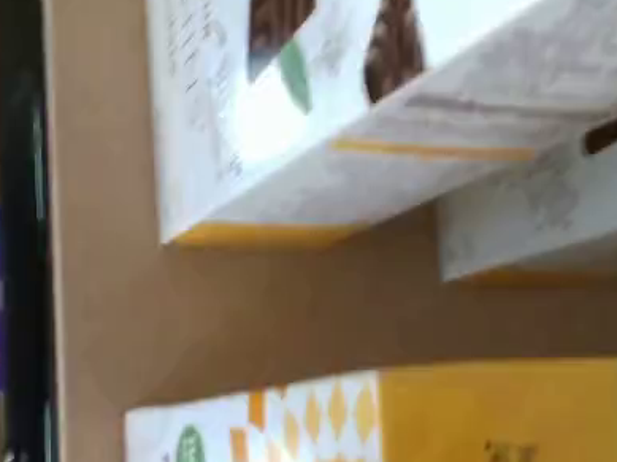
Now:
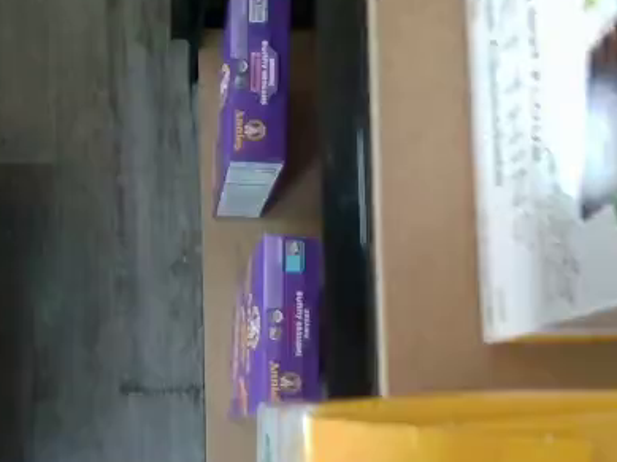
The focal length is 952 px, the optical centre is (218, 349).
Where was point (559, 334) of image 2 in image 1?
[232, 220]
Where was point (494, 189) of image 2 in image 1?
[168, 81]
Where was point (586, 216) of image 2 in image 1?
[252, 79]
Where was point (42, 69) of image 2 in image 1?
out of view
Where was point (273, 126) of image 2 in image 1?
out of view
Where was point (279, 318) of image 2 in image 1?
out of view
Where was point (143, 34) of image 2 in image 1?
out of view
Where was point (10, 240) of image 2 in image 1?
out of view
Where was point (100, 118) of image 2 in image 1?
out of view
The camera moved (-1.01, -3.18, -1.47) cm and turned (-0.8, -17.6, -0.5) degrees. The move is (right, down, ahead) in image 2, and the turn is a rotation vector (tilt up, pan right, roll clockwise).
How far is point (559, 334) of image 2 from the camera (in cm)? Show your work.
In image 1: (232, 220)
Lens distortion: small
Corrected for the turn = (232, 220) rotated by (0.8, 17.6, 0.5) degrees = (537, 200)
Parallax in y = 200 - 334 = -134 px
Pixels from centre = 200 - 349 = -149 px
Depth = (focal length · move down - pixels from centre · move ahead) / parallax = (952 · (-3.18) - (-149) · (-1.47)) / (-134) = (-3027.36 - 219.03) / (-134) = -3246.39 / (-134) = 24.2 cm
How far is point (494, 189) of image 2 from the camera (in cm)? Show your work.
In image 1: (168, 81)
Lens distortion: small
Corrected for the turn = (168, 81) rotated by (0.8, 17.6, 0.5) degrees = (469, 58)
Parallax in y = 58 - 189 = -131 px
Pixels from centre = 58 - 349 = -291 px
Depth = (focal length · move down - pixels from centre · move ahead) / parallax = (952 · (-3.18) - (-291) · (-1.47)) / (-131) = (-3027.36 - 427.77) / (-131) = -3455.13 / (-131) = 26.4 cm
